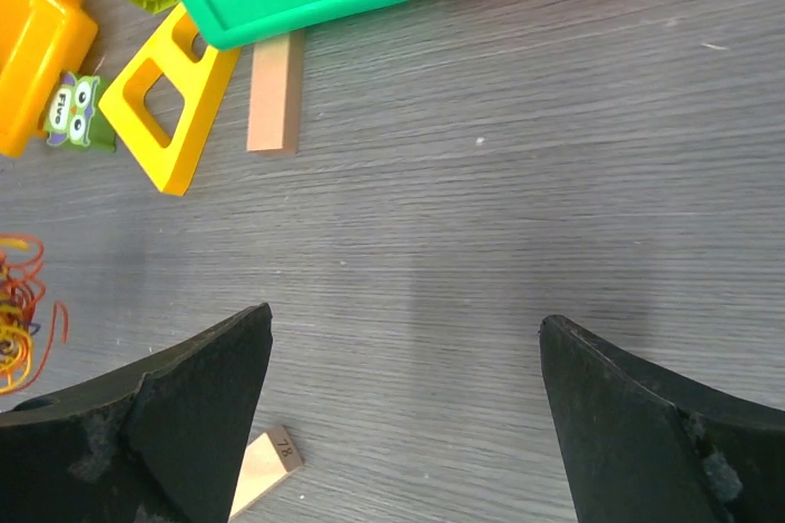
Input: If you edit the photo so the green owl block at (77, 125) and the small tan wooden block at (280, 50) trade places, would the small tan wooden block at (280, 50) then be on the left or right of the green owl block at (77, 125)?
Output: left
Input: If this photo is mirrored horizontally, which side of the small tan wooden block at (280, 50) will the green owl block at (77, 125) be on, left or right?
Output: right
